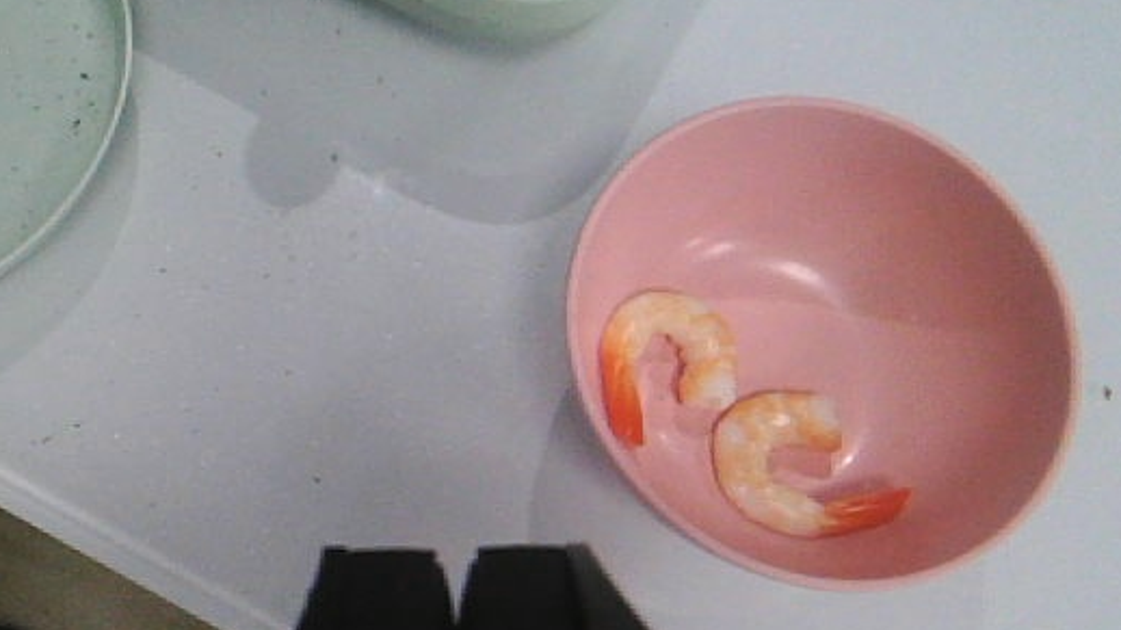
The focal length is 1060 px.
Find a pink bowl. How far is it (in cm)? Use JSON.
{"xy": [879, 280], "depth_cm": 32.1}
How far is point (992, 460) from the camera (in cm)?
28.2
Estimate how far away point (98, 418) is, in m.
0.315
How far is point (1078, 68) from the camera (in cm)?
37.1
